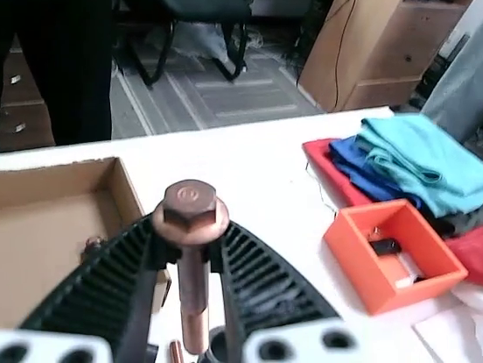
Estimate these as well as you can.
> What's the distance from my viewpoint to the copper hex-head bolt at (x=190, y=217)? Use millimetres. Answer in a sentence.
In camera coordinates, the copper hex-head bolt at (x=190, y=217) has a depth of 111 mm.
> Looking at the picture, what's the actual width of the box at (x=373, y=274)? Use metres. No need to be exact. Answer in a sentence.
To grasp the box at (x=373, y=274), the gripper must open about 0.11 m.
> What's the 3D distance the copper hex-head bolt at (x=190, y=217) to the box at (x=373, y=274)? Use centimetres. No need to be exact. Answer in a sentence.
The box at (x=373, y=274) lies at a distance from the copper hex-head bolt at (x=190, y=217) of about 35 cm.
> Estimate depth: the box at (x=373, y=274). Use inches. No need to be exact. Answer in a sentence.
The box at (x=373, y=274) appears at a camera distance of 16 in.
